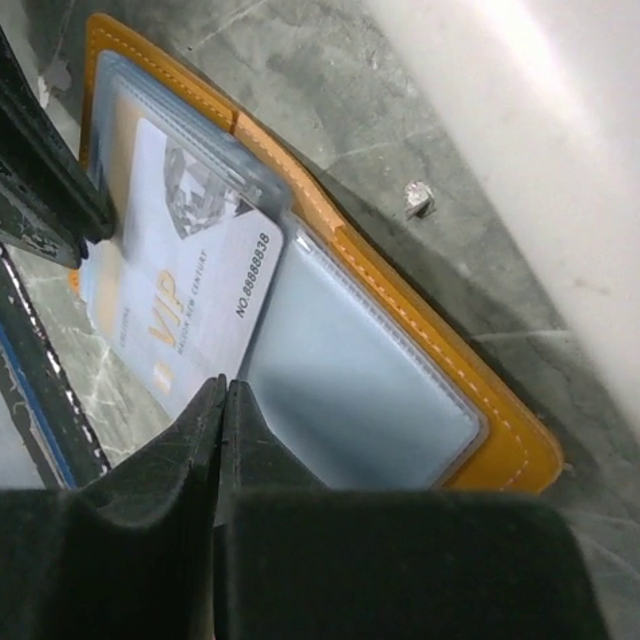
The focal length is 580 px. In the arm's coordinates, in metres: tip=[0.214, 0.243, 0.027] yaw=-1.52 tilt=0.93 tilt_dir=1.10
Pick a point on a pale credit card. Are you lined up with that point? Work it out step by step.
Pale credit card: pixel (185, 267)
Spot straight below the gripper: (271, 370)
Error right in the picture ≈ -0.022 m
Error up in the picture ≈ 0.027 m
Picture right, in the arm's axes = (cos(yaw), sin(yaw)) = (cos(-1.52), sin(-1.52)) = (0.051, -0.999)
Picture up, in the arm's axes = (-sin(yaw), cos(yaw)) = (0.999, 0.051)
Move = error right · picture right + error up · picture up = -0.022 · (0.051, -0.999) + 0.027 · (0.999, 0.051) = (0.026, 0.023) m
Goal = tip + move = (0.214, 0.243) + (0.026, 0.023) = (0.240, 0.266) m
Distance to move = √(0.026² + 0.023²) = 0.035 m
Lined up (within 0.02 m)? 0.035 ≥ 0.02, so no
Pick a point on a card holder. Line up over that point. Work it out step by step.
Card holder: pixel (516, 461)
Spot straight below the gripper: (271, 370)
Error right in the picture ≈ 0.069 m
Error up in the picture ≈ 0.016 m (measured in the arm's xy plane; from this camera angle, the point appears below the landing spot)
Picture right, in the arm's axes = (cos(yaw), sin(yaw)) = (cos(-1.52), sin(-1.52)) = (0.051, -0.999)
Picture up, in the arm's axes = (-sin(yaw), cos(yaw)) = (0.999, 0.051)
Move = error right · picture right + error up · picture up = 0.069 · (0.051, -0.999) + 0.016 · (0.999, 0.051) = (0.020, -0.068) m
Goal = tip + move = (0.214, 0.243) + (0.020, -0.068) = (0.234, 0.175) m
Distance to move = √(0.020² + (-0.068)²) = 0.071 m
Lined up before the move (within 0.02 m)? 0.071 ≥ 0.02, so no
